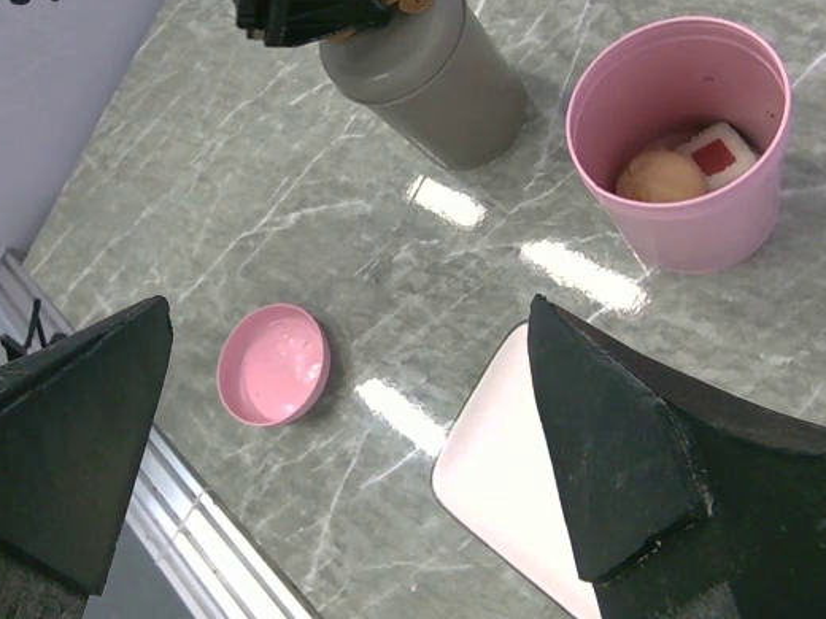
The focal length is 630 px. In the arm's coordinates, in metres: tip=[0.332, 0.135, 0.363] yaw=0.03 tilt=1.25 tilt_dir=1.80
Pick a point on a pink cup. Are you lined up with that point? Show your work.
Pink cup: at (682, 75)
Where the gripper would land if lowered straight down: (618, 398)
Error right in the image ≈ 0.074 m
Error up in the image ≈ 0.181 m
Image right, in the arm's axes = (cos(yaw), sin(yaw)) = (cos(0.03), sin(0.03)) = (1.000, 0.030)
Image up, in the arm's axes = (-sin(yaw), cos(yaw)) = (-0.030, 1.000)
Move = error right * image right + error up * image up = 0.074 * (1.000, 0.030) + 0.181 * (-0.030, 1.000) = (0.069, 0.183) m
New position = tip + move = (0.332, 0.135) + (0.069, 0.183) = (0.401, 0.318) m
Length of the move = sqrt(0.069^2 + 0.183^2) = 0.196 m
Lined up (within 0.02 m)? 0.196 >= 0.02, so no
